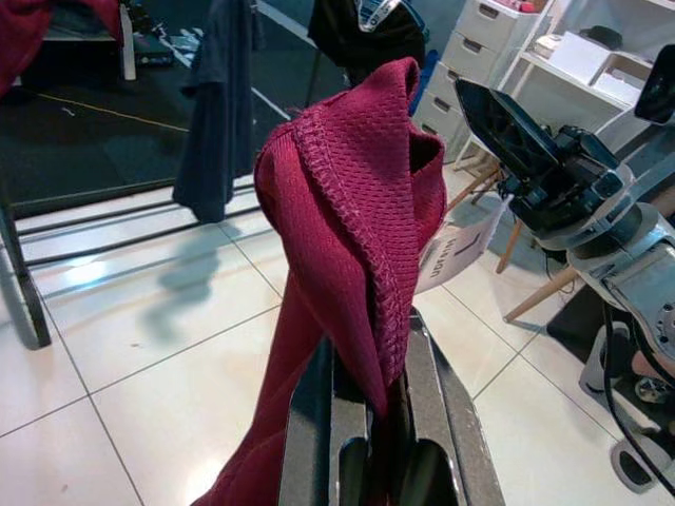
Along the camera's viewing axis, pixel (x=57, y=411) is thirty-five inches out.
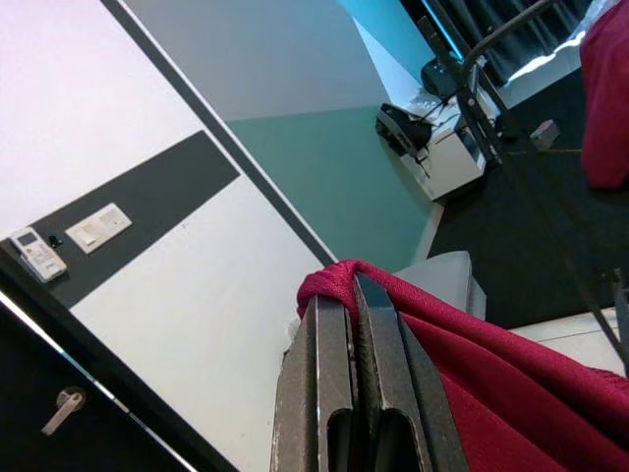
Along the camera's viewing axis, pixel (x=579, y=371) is four inches out.
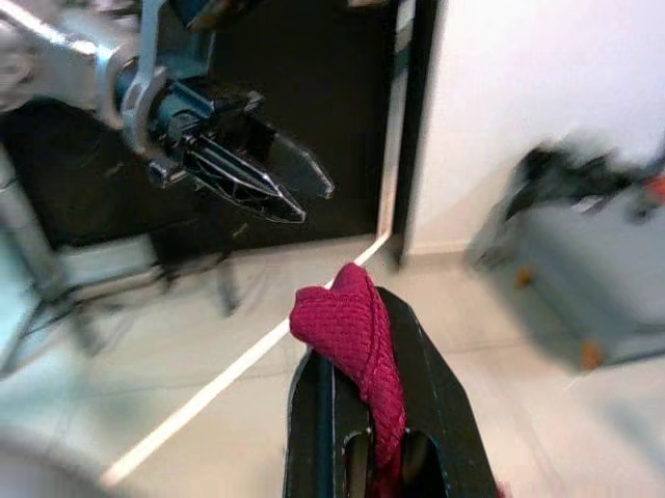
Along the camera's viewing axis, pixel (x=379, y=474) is three inches out.
